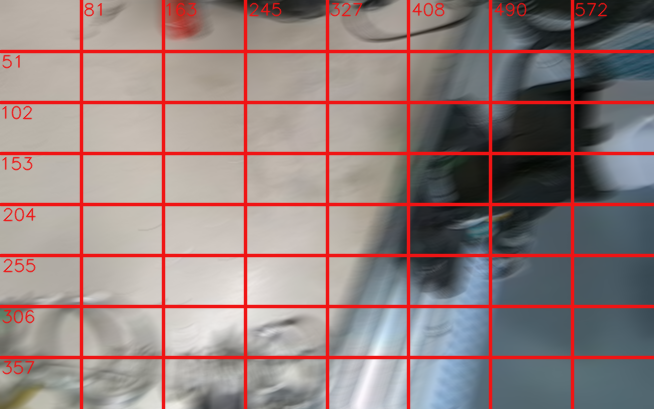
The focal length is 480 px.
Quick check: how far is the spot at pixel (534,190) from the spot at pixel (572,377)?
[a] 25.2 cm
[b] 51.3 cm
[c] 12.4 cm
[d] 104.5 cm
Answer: [a]
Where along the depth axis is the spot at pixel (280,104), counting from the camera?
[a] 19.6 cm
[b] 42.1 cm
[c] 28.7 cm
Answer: [b]
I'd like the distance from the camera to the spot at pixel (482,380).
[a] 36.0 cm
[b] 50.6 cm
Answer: [b]
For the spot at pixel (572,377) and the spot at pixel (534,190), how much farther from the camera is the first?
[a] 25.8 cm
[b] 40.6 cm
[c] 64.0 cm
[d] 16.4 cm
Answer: [d]
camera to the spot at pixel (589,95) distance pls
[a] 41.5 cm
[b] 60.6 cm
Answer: [a]
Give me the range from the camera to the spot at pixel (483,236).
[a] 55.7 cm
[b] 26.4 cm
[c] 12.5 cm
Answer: [a]
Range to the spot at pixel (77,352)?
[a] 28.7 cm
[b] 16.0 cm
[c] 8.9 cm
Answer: [a]
